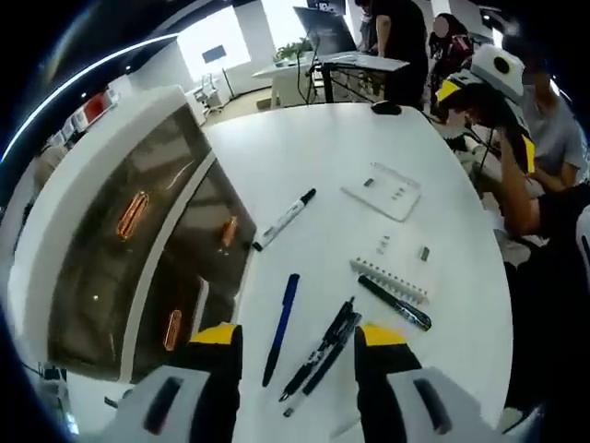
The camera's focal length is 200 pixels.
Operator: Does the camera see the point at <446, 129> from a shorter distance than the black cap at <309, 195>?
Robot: No
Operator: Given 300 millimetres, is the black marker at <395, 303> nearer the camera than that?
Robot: Yes
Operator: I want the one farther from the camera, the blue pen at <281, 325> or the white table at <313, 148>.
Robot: The white table, I'd say.
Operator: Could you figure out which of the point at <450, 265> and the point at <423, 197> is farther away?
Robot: The point at <423, 197>, by depth.
